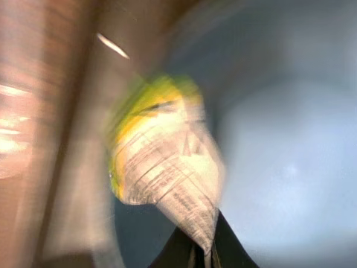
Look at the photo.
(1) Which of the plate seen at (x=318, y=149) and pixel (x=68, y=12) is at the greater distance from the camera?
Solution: plate seen at (x=318, y=149)
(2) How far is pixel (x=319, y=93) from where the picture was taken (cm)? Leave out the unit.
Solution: 13.6
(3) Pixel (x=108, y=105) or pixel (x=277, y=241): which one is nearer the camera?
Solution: pixel (x=108, y=105)
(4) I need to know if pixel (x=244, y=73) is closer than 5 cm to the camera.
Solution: No.
